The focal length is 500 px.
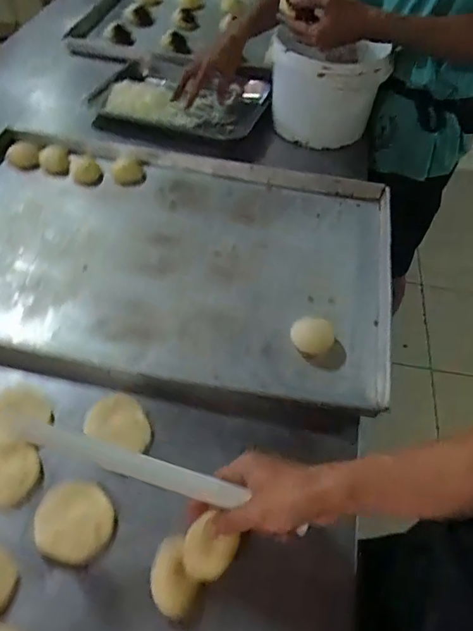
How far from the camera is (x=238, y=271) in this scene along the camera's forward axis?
739 millimetres

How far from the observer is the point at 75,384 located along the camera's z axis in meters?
0.615

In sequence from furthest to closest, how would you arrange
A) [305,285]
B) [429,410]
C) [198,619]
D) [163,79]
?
[429,410] > [163,79] > [305,285] > [198,619]

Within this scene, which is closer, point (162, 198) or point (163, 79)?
point (162, 198)

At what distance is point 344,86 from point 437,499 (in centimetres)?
72.7

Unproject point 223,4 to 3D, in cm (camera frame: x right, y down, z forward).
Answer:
(-3.9, -93.5, 149.4)

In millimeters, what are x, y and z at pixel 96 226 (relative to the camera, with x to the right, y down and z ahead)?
(-225, -144, 799)

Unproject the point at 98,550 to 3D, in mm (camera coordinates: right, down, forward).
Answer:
(-138, 235, 498)

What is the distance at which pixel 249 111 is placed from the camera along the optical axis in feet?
3.381

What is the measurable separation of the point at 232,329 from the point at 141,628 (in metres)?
0.369

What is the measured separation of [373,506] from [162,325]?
0.357 m

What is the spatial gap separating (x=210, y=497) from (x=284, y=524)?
0.077 metres

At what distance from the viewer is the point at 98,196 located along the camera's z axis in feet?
2.764

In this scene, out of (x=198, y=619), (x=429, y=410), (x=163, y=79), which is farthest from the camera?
(x=429, y=410)

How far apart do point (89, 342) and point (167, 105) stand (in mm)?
580

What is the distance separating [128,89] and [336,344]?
0.755m

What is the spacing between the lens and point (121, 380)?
0.614 m

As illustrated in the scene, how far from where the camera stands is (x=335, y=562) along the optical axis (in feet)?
1.554

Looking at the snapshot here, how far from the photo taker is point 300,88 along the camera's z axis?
3.005 ft

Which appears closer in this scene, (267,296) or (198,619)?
(198,619)

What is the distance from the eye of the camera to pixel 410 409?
5.218ft

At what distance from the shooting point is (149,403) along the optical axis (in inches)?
22.97
